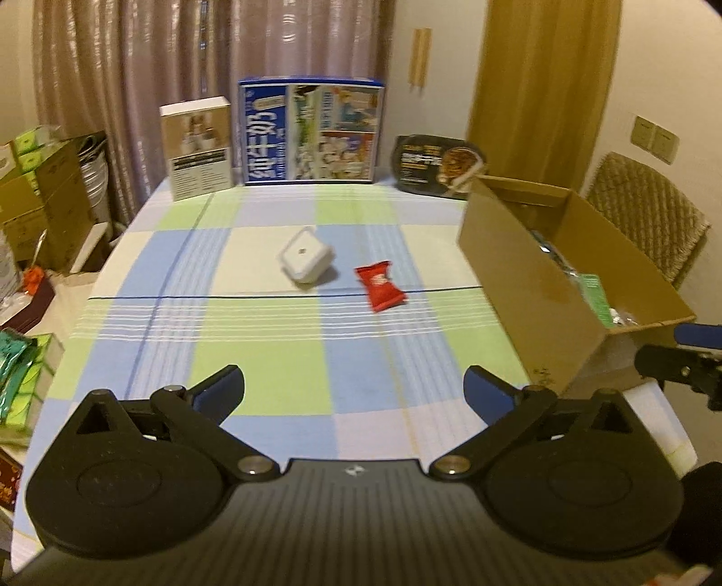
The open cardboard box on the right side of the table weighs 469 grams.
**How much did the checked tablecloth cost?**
The photo can't tell us what the tablecloth cost.

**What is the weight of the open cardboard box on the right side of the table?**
It weighs 469 grams.

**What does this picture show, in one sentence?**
A black gripper faces a table with a pastel checked cloth, which holds a small white item, a small red packet, an open cardboard box and several packages along the back, with curtains behind.

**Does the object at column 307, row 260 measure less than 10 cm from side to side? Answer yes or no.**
Yes

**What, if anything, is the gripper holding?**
The gripper isn't holding anything.

